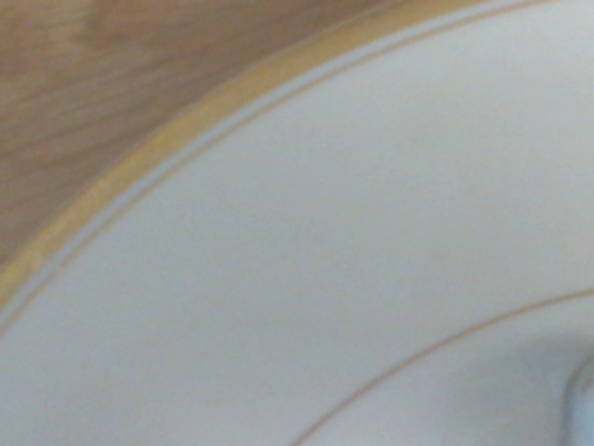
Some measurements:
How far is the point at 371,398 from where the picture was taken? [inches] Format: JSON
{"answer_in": 5.9}
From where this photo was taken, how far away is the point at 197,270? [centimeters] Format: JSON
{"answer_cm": 14.6}
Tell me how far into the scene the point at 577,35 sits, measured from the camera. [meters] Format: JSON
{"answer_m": 0.137}
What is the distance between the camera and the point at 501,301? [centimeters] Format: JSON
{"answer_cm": 14.6}
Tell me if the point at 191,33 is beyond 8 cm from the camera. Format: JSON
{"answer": true}
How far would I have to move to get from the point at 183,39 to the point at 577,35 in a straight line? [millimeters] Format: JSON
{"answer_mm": 62}
